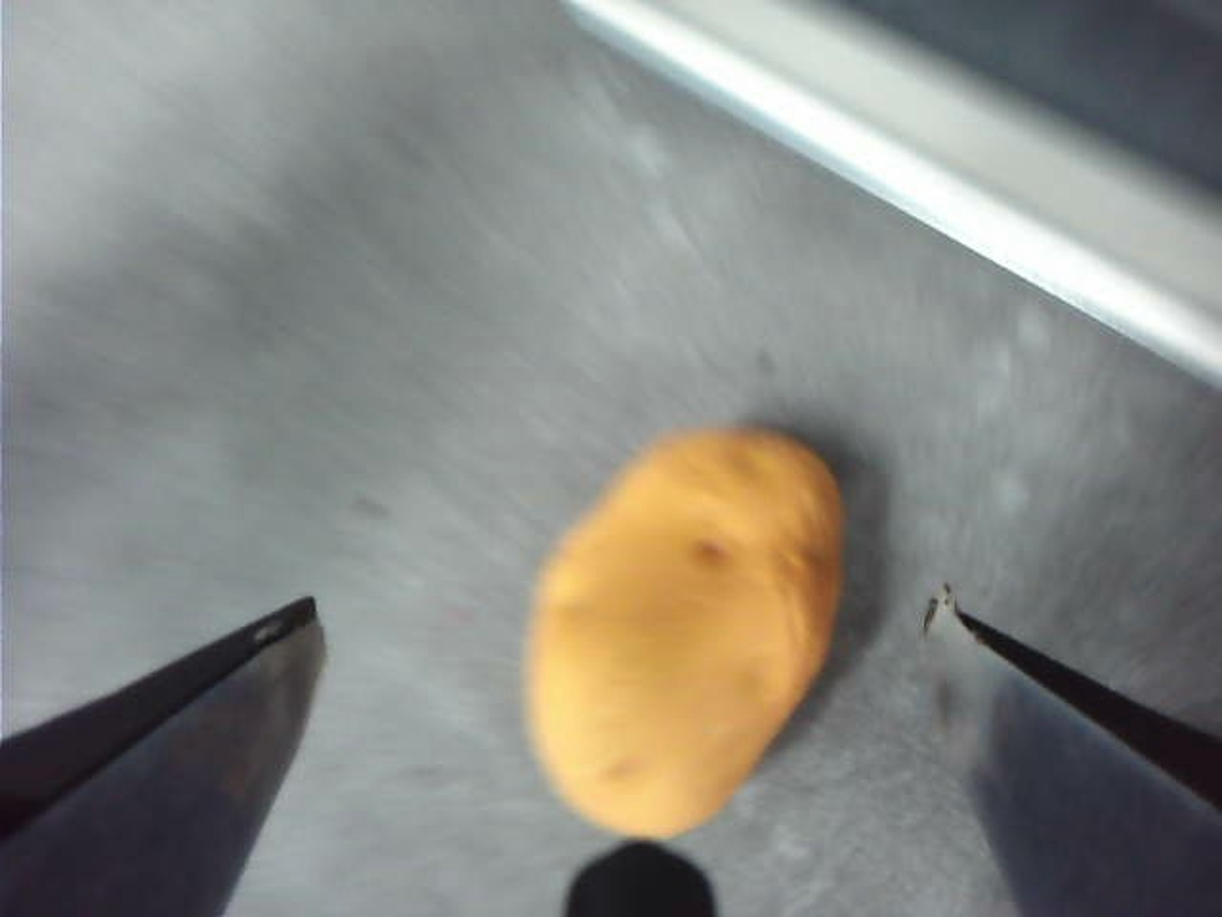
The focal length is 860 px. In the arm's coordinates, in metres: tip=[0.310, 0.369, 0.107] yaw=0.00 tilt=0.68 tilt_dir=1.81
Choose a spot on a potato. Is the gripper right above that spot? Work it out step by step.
Potato: pixel (688, 619)
Spot straight below the gripper: (663, 643)
Gap right in the image ≈ 0.005 m
Gap up in the image ≈ 0.005 m
Image right, in the arm's axes = (cos(yaw), sin(yaw)) = (cos(0.00), sin(0.00)) = (1.000, 0.000)
Image up, in the arm's axes = (-sin(yaw), cos(yaw)) = (0.000, 1.000)
Move = gap right × image right + gap up × image up = 0.005 × (1.000, 0.000) + 0.005 × (0.000, 1.000) = (0.005, 0.005) m
Target = tip + move = (0.310, 0.369) + (0.005, 0.005) = (0.315, 0.374) m
Length of the move = √(0.005² + 0.005²) = 0.007 m
Lined up (within 0.02 m)? 0.007 < 0.02, so yes
